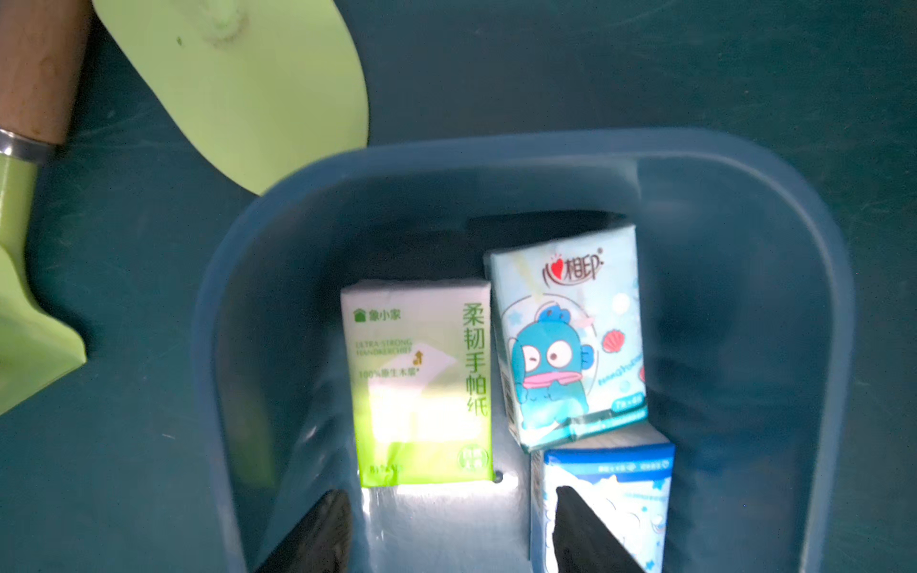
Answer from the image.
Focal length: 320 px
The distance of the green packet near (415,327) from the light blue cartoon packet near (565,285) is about 5.5 cm.
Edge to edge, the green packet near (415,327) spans 5.1 cm.
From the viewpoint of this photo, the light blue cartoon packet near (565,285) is 11.3 cm away.
